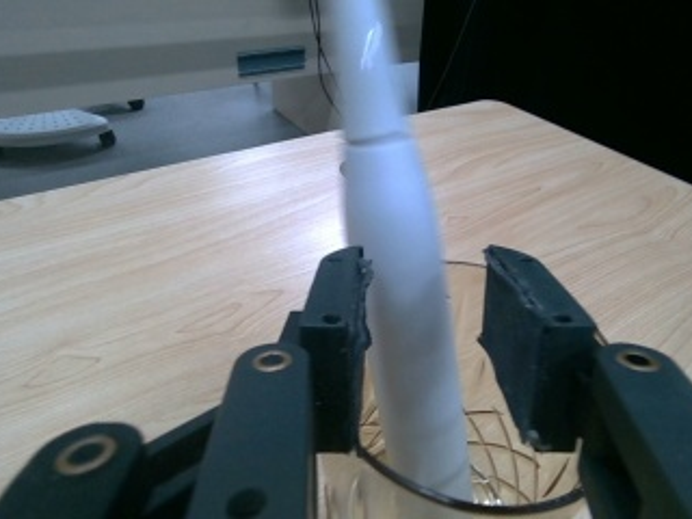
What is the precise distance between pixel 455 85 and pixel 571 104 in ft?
1.13

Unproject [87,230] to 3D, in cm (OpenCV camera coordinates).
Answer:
(-17.2, -2.0, 32.4)

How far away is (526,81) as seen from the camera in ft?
4.05

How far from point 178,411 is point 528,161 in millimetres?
370

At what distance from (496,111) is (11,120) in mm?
1620

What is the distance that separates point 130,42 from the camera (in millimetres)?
1166

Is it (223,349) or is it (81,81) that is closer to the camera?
(223,349)

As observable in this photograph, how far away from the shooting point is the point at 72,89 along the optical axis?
3.802 feet

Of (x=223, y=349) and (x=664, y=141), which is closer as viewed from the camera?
(x=223, y=349)

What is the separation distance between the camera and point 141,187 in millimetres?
369

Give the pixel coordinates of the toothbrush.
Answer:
(401,269)

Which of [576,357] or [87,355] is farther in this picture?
[87,355]

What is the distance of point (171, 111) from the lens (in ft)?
6.27

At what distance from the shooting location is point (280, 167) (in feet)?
1.33

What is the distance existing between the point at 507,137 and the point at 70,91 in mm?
1104

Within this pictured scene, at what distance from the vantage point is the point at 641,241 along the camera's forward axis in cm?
33.6

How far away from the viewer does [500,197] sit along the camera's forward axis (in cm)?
37.8

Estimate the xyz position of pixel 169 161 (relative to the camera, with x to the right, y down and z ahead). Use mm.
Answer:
(-583, -328, 1602)
